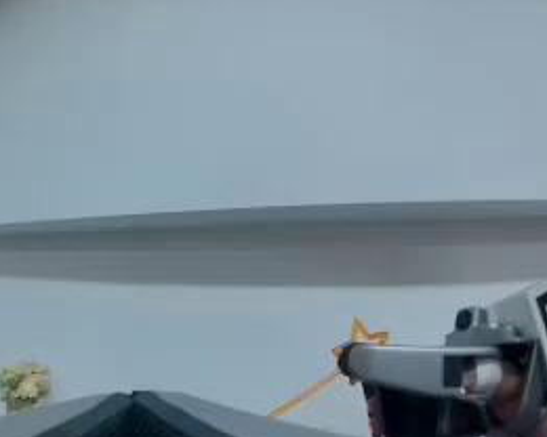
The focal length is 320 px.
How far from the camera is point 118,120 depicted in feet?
2.59

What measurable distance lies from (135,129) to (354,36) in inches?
25.29

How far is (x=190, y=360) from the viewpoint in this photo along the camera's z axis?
0.75 metres

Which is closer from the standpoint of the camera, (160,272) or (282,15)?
(160,272)

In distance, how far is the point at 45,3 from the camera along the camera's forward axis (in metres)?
1.02

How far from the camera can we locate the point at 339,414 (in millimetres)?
722

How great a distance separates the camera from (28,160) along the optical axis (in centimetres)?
75.9

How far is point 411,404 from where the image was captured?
9.10 inches

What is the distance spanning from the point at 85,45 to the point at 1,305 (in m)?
0.99

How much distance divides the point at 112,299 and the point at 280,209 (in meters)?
0.52

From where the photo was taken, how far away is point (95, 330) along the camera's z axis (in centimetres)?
76.3

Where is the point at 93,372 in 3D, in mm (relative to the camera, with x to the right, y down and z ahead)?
(-472, 444, 726)

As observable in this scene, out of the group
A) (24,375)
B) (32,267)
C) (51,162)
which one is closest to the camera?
(24,375)

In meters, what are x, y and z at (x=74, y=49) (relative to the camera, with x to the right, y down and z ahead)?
(-0.638, -0.629, 0.901)

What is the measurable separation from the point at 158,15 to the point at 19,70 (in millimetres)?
585

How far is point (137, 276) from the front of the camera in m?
0.81

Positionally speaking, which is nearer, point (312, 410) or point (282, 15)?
point (312, 410)

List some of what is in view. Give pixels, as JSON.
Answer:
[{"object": "star", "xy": [360, 337]}]
